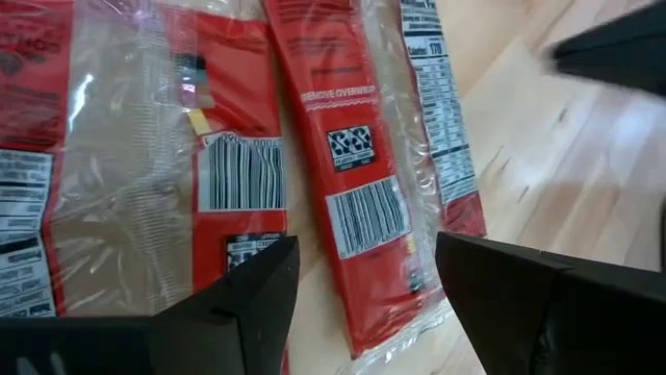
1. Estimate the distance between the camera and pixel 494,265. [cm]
In this image, the depth of pixel 494,265 is roughly 7 centimeters.
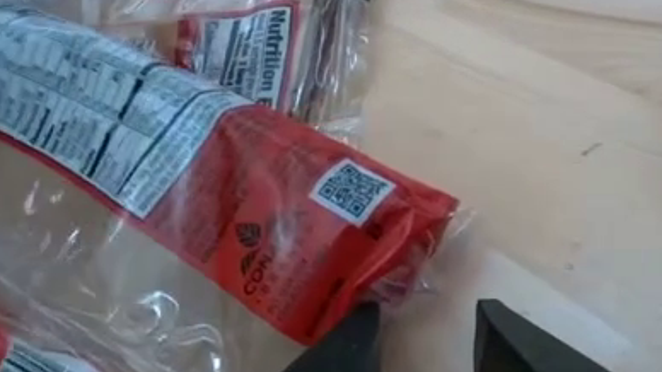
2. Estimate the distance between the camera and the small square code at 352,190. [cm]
In this image, the depth of the small square code at 352,190 is roughly 12 centimeters.
